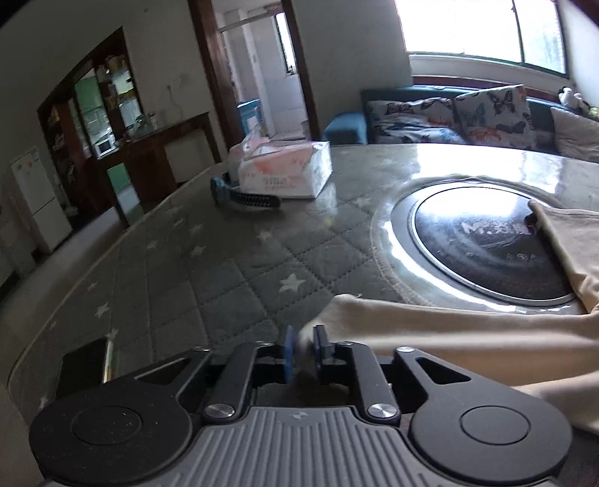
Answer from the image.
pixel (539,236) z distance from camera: 23.0 centimetres.
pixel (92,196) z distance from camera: 291.1 centimetres.
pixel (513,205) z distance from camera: 28.6 centimetres.
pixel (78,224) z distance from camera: 309.0 centimetres.
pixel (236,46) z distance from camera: 312.5 centimetres.
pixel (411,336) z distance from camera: 16.8 centimetres.
